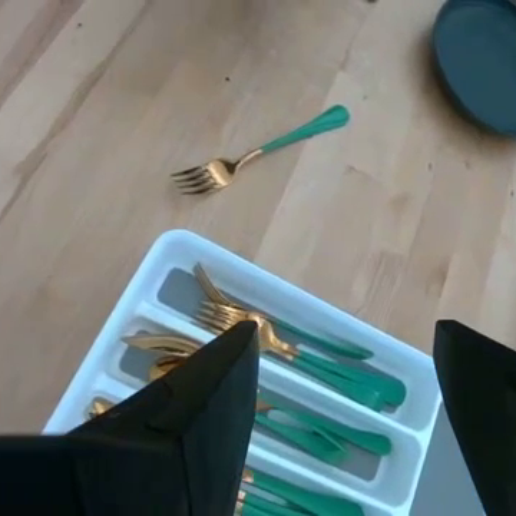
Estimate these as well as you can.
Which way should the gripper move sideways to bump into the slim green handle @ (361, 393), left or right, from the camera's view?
right

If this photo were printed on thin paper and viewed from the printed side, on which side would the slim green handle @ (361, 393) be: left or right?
right

